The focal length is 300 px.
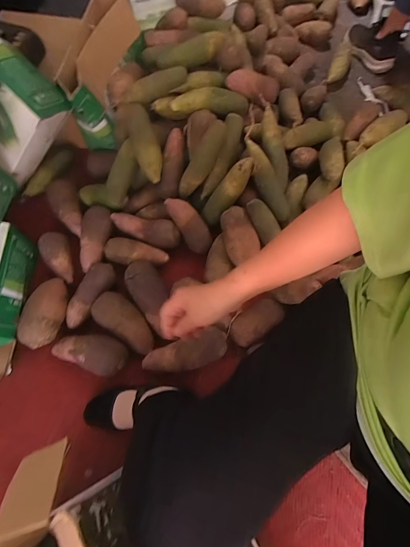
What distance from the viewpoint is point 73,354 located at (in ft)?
2.156

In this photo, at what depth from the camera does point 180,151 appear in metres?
0.778

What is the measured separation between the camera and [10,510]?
1.022ft

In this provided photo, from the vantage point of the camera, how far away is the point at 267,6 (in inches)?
41.15

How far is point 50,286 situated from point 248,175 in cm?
54.2

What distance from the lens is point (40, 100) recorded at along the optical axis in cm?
64.5

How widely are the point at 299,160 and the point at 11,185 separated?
0.702 m

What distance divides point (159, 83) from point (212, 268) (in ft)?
1.550

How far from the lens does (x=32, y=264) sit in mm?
784

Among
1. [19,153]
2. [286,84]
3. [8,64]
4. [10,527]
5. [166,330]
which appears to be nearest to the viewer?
[10,527]

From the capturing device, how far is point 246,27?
108.2 cm

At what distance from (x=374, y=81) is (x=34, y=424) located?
1470mm

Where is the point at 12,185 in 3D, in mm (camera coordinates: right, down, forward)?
(-455, -208, 708)

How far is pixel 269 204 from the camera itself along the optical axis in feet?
2.331

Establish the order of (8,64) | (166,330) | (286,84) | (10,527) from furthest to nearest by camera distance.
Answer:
(286,84) > (8,64) > (166,330) > (10,527)

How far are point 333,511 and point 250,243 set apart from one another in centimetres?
56.6

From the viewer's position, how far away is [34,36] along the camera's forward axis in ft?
2.800

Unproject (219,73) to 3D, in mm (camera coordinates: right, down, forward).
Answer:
(40, -537, 805)

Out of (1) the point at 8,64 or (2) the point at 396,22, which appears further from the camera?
(2) the point at 396,22

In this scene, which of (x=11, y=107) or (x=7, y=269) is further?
(x=7, y=269)

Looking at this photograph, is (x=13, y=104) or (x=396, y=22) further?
(x=396, y=22)

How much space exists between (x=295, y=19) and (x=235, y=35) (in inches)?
14.23

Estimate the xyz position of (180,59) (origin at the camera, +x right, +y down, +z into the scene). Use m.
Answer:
(-0.066, -0.588, 0.824)
